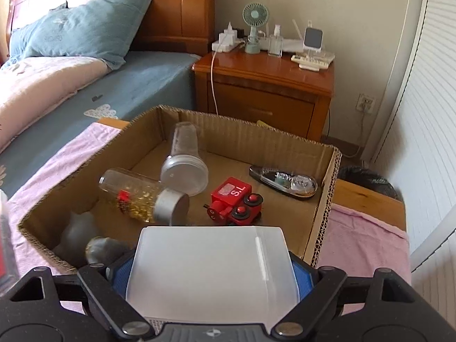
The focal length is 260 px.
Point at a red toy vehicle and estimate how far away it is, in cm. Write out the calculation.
Position in the image: (234, 204)
Endpoints: (217, 222), (251, 187)
Size in the image = √((251 − 217)² + (222 − 187)²) = 49 px
Real size ≈ 5.2 cm
Depth = focal length × real size ÷ size in the image = 260 × 5.2 ÷ 49 = 27.6 cm
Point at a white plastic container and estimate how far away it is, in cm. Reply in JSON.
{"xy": [190, 274], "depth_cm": 10.8}
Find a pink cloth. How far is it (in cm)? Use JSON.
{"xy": [77, 151], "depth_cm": 39.3}
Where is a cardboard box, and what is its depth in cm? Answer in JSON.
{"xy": [236, 145], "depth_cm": 33.1}
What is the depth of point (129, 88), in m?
0.735
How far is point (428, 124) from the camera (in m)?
0.578
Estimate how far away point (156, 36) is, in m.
0.952
